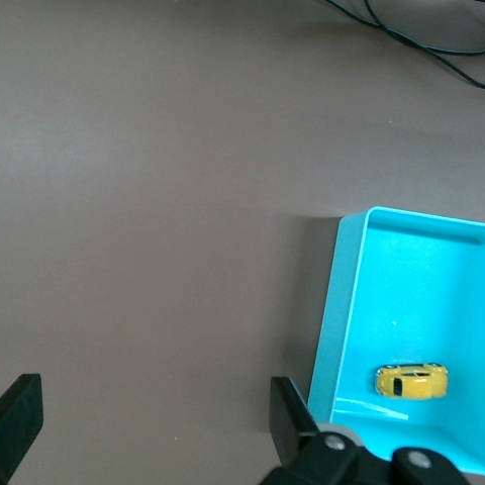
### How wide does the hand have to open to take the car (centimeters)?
4.9

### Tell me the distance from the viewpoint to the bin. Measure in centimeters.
51.5

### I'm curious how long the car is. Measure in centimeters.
10.4

